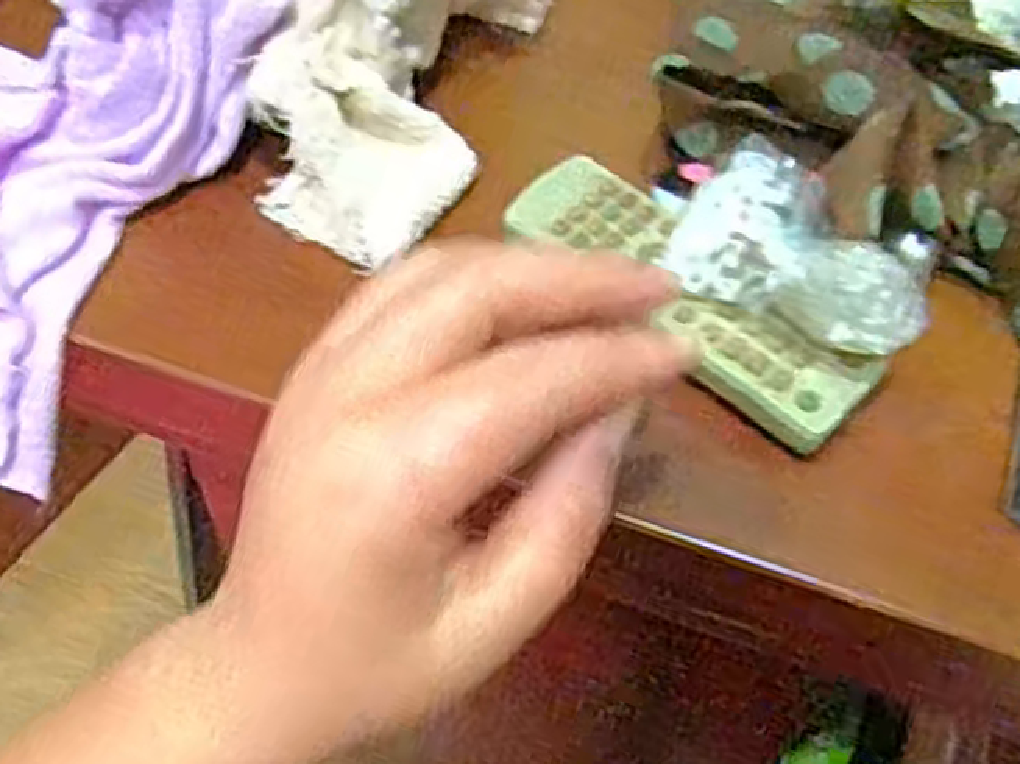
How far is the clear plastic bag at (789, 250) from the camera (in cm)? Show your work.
Edges: (693, 190), (906, 348)
Physical size ≈ 7.6 cm
Size in the image = √((906 - 693)² + (348 - 190)²) = 265 px
Focal length ≈ 1090 px
Distance from the camera = focal length · physical size / size in the image = 1090 · 7.6 / 265 = 31.3 cm
